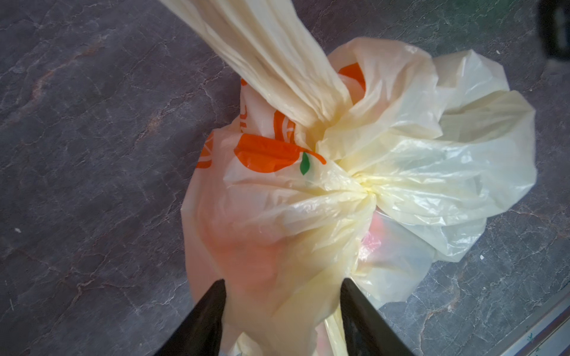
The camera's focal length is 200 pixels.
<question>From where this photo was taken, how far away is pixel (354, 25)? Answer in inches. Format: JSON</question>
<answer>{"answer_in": 10.0}</answer>
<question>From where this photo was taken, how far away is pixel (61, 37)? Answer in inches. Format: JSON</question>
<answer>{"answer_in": 8.2}</answer>
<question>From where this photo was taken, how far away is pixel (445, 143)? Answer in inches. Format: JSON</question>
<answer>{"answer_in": 3.3}</answer>
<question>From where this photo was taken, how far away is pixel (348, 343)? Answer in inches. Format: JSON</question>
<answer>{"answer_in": 3.3}</answer>
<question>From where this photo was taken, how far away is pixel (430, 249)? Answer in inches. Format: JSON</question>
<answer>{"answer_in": 6.0}</answer>
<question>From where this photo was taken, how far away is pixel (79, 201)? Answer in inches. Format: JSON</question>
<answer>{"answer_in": 7.4}</answer>
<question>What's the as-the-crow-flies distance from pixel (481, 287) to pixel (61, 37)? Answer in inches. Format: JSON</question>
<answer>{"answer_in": 20.4}</answer>
